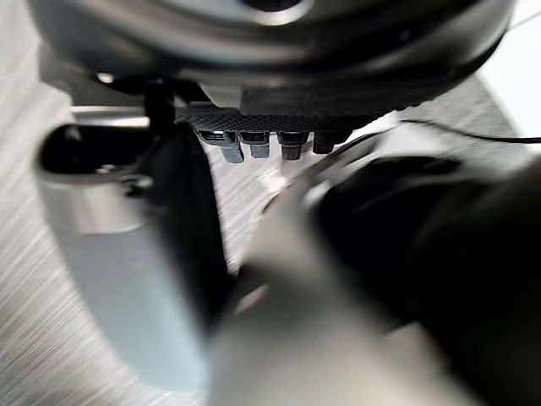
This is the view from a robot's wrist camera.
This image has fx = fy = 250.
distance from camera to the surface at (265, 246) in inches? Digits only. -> 3.4
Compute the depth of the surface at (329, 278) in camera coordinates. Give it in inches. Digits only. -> 2.7
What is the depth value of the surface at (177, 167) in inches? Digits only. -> 1.9
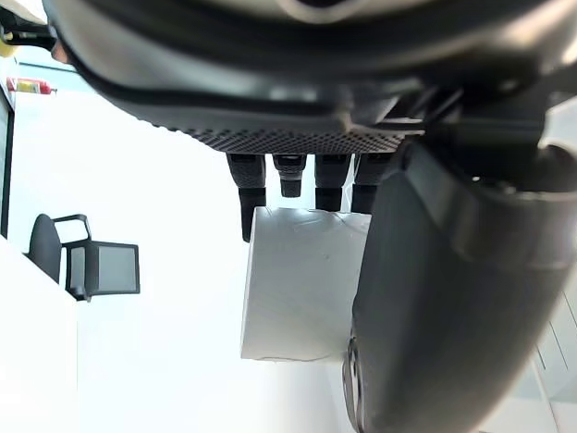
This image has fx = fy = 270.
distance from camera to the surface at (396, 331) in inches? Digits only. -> 2.0
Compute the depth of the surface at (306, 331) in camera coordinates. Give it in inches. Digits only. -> 4.0
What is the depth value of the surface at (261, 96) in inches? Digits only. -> 1.9
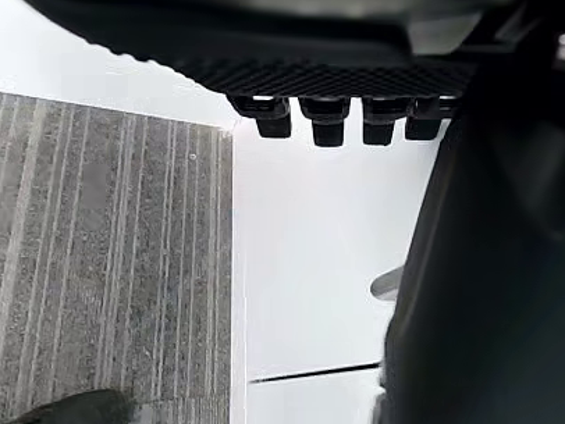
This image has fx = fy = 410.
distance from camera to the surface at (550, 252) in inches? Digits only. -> 1.5
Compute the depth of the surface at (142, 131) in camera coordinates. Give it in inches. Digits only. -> 30.1
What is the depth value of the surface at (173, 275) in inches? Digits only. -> 27.3
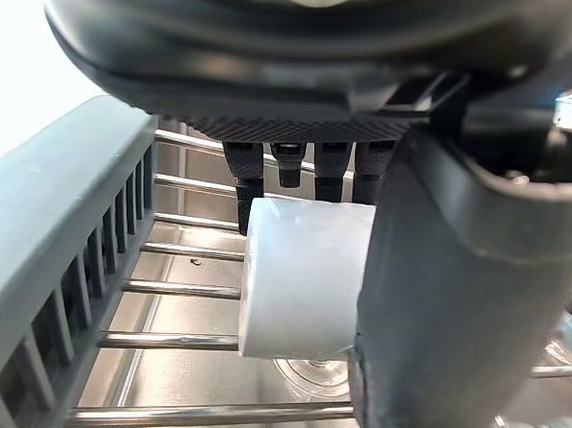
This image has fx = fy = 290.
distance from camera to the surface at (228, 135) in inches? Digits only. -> 3.0
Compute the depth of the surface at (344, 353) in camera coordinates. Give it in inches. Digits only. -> 4.1
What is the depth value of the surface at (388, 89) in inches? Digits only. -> 1.9
